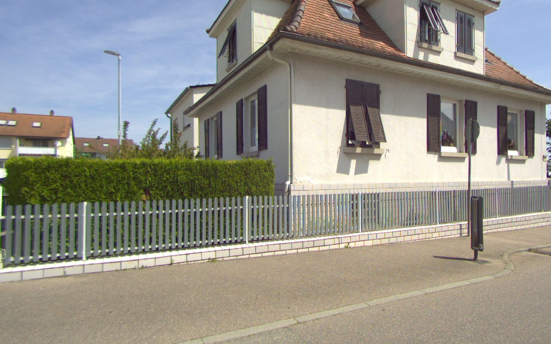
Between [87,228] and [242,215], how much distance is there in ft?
8.32

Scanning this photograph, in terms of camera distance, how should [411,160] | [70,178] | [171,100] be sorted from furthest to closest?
[171,100] > [411,160] > [70,178]

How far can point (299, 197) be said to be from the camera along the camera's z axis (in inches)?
293

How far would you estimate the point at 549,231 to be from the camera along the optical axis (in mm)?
8805

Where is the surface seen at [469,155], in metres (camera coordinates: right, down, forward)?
(6.40, -0.52, 10.73)

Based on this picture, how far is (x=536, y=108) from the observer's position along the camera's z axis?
12642 millimetres

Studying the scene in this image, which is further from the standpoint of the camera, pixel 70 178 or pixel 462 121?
pixel 462 121

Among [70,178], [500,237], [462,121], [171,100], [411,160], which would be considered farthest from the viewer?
[171,100]

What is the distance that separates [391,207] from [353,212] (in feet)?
3.60

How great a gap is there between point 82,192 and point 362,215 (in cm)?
542

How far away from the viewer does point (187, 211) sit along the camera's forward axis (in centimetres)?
590

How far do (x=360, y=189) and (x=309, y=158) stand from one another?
1687 mm

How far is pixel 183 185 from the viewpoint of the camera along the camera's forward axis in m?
6.20

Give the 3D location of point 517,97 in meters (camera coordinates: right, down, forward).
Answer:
(9.10, -2.71, 12.12)

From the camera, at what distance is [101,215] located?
544cm

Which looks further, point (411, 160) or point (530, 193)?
point (530, 193)

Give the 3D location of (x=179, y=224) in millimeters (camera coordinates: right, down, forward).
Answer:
(-1729, 912, 6198)

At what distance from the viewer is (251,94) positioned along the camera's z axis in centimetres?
1019

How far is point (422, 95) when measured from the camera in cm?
970

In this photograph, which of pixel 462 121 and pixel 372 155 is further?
pixel 462 121

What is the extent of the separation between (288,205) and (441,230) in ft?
14.1

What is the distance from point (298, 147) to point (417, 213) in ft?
11.2

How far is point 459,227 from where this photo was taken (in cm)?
880
